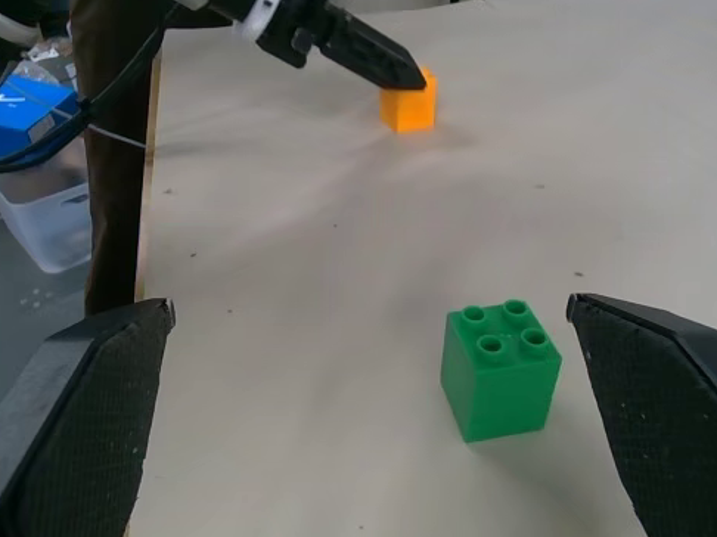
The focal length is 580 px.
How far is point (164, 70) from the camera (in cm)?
55.6
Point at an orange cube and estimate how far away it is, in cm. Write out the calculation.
Pixel: (406, 111)
Edge pixels: (381, 101), (435, 101)
Apparent size = 435 - 381 = 54 px
True size ≈ 3.9 cm
Distance = focal length * true size / apparent size = 580 * 3.9 / 54 = 41.9 cm
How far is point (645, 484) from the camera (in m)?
0.079
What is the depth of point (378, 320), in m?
0.267
